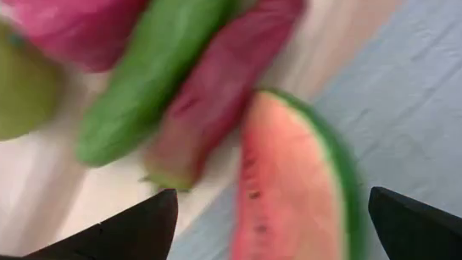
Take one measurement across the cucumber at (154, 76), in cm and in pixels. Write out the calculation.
Actual span ≈ 3.3 cm
Edges: (123, 54), (175, 90)
Span in the image = sqrt((175 - 123)^2 + (90 - 54)^2) = 63 px
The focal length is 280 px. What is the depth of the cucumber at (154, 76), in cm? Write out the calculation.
Depth = focal length * actual span / span in the image = 280 * 3.3 / 63 = 14.7 cm
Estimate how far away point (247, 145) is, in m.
0.138
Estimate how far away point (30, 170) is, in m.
0.193
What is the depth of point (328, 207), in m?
0.109
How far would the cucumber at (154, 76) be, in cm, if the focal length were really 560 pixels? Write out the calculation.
Depth = focal length * actual span / span in the image = 560 * 3.3 / 63 = 29.3 cm
